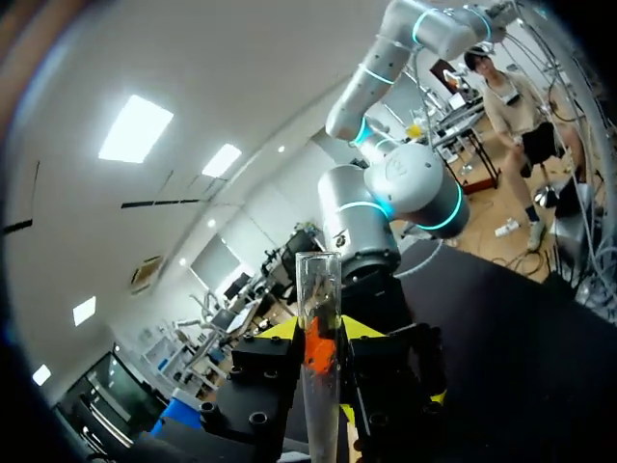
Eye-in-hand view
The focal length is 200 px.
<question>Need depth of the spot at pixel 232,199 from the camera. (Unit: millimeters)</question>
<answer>4317 millimeters</answer>
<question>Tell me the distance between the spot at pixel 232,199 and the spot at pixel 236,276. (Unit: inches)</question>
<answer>91.2 inches</answer>
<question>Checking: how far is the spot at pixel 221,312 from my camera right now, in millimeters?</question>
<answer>2126 millimeters</answer>
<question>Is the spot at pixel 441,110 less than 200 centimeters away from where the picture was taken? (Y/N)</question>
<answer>N</answer>
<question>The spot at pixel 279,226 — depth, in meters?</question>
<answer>5.212 meters</answer>
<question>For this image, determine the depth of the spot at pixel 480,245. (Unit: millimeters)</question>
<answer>1283 millimeters</answer>
